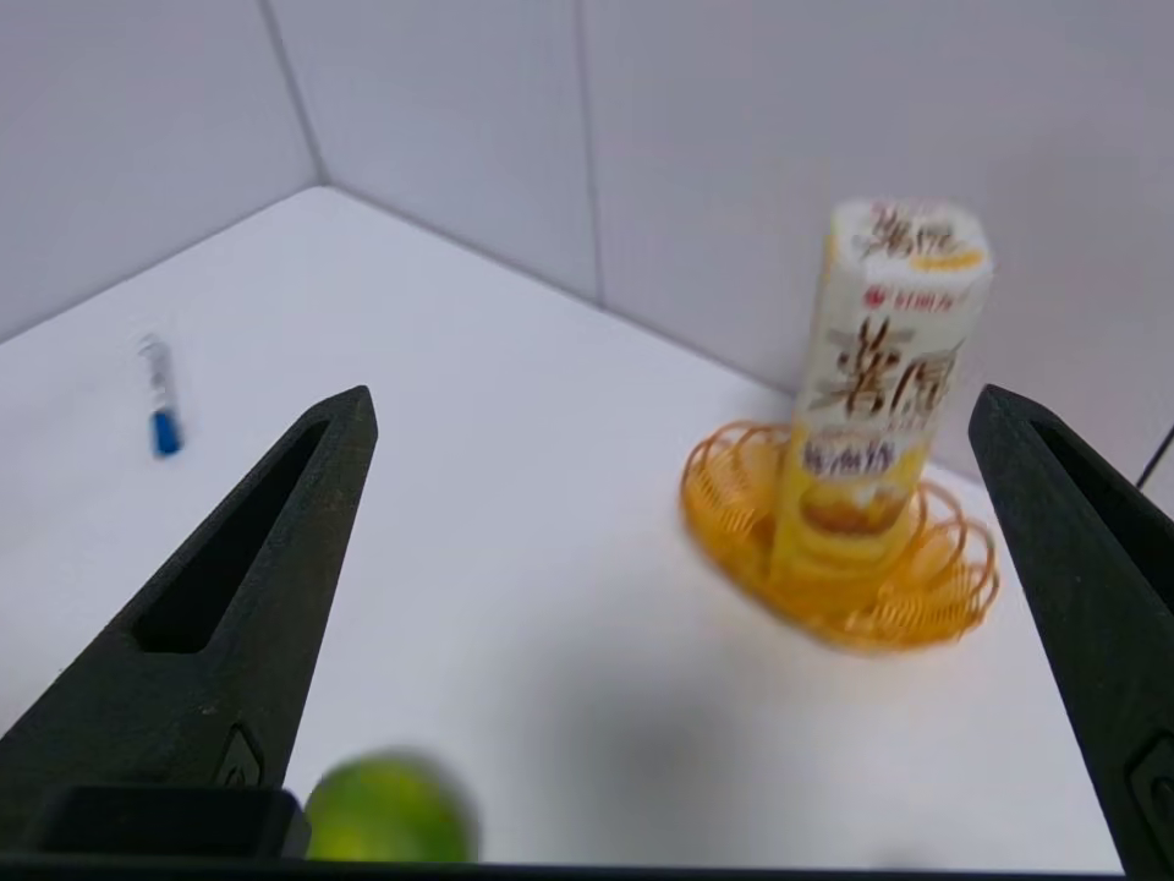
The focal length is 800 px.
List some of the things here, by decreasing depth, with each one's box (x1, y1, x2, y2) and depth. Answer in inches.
1. blue marker: [141, 334, 182, 458], 23.0 in
2. orange woven basket: [681, 422, 999, 652], 16.7 in
3. green ball: [305, 753, 476, 863], 13.4 in
4. yellow snack box: [772, 201, 993, 592], 11.4 in

